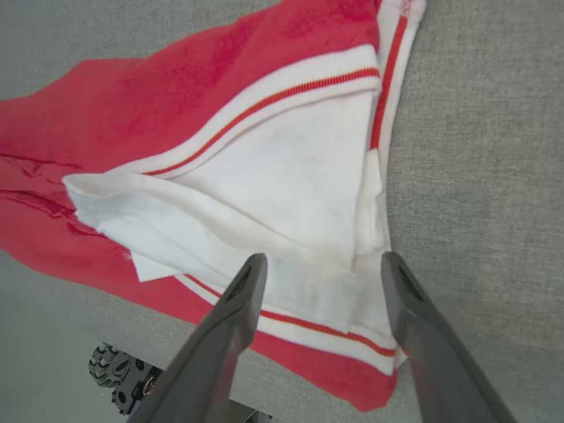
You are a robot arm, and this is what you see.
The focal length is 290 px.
Point x=181, y=88 is at a depth of 15.3cm.
Point x=505, y=331 is at a depth of 9.2cm.
Point x=510, y=187 is at a depth of 9.3cm.
Point x=449, y=338 is at a depth of 6.4cm.
Point x=291, y=351 is at a depth of 13.5cm.
Point x=524, y=44 is at a depth of 9.2cm.
The Euclidean distance from point x=524, y=44 to point x=291, y=351 measures 15.5cm.
The vector from point x=449, y=338 to point x=181, y=88 has a length of 15.5cm.
